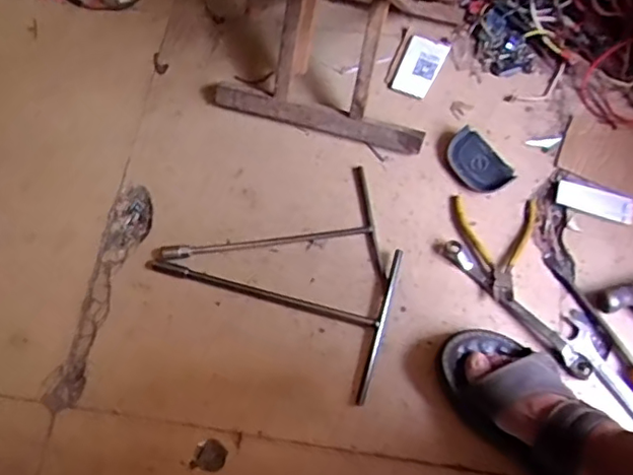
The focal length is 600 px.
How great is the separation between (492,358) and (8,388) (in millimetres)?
590

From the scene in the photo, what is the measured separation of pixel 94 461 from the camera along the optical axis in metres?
0.701

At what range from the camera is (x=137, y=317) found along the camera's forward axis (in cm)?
76.7

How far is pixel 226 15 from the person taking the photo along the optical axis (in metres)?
0.956

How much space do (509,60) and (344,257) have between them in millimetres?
423

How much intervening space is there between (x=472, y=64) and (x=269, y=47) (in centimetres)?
31.0

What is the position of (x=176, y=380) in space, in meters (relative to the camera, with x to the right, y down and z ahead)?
(-0.173, 0.175, 0.736)

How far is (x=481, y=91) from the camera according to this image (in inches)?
35.18

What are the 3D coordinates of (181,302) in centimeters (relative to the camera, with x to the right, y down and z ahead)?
(-17.4, 8.4, 77.0)

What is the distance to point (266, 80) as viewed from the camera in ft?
2.861

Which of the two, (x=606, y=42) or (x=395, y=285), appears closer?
(x=395, y=285)

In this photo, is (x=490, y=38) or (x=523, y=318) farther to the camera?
(x=490, y=38)

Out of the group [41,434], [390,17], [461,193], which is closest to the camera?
[41,434]

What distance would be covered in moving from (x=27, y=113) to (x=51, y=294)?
0.877 feet

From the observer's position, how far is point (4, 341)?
0.763 meters

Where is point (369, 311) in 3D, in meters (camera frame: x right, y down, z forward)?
(0.067, 0.092, 0.751)

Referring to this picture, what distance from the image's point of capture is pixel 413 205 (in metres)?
0.815

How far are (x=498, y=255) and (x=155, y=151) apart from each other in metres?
0.493

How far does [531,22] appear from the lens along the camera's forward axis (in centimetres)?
94.7

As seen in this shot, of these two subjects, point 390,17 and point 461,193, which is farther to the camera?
point 390,17

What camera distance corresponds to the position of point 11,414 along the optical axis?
731 millimetres

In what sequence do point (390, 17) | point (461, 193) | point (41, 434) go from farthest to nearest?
point (390, 17) > point (461, 193) > point (41, 434)

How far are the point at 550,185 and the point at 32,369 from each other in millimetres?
733
